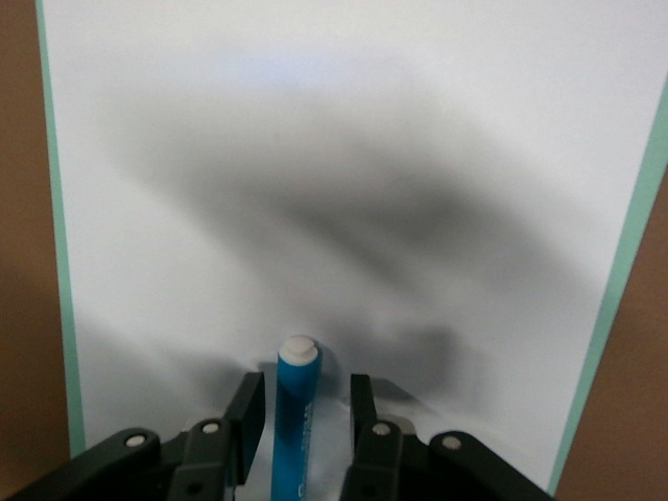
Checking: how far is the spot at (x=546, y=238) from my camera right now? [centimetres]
14.3 centimetres
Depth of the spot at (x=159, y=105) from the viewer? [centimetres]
14.7 centimetres
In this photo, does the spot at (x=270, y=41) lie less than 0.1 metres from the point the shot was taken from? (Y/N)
N
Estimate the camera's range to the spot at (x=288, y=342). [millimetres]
160 millimetres
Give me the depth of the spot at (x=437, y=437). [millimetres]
112 millimetres
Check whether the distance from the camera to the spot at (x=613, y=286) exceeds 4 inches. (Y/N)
Y
